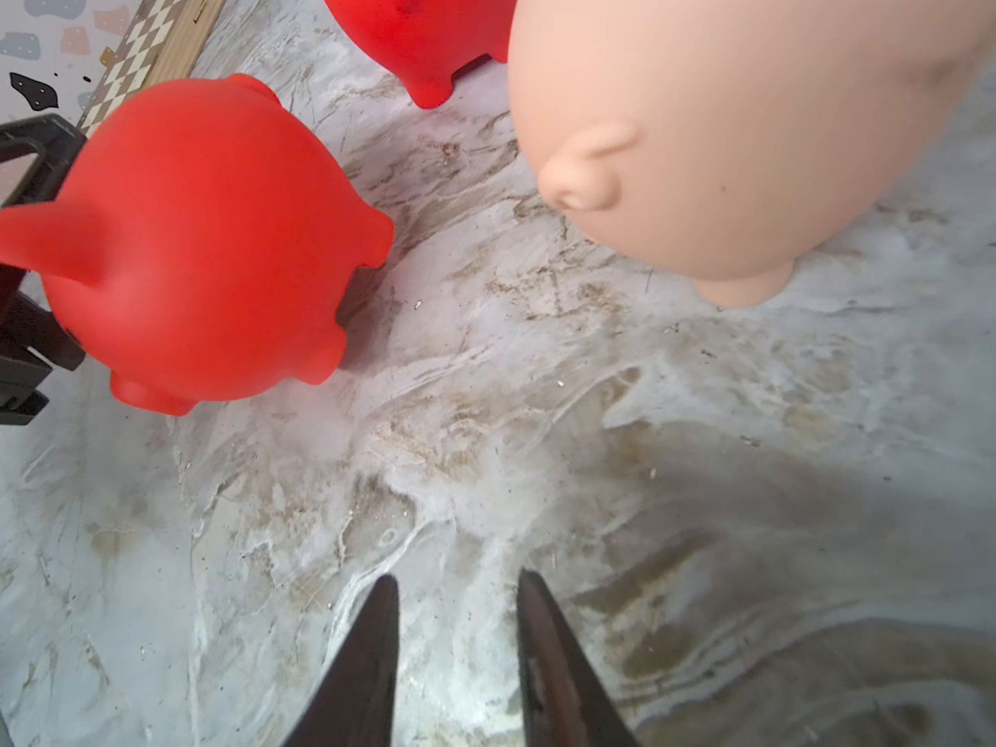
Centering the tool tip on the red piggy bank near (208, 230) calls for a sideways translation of 7.6 cm to the left.
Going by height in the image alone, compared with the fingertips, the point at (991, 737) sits lower.
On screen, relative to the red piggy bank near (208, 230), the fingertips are lower.
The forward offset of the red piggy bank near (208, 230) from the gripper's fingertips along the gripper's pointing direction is 7.2 cm.
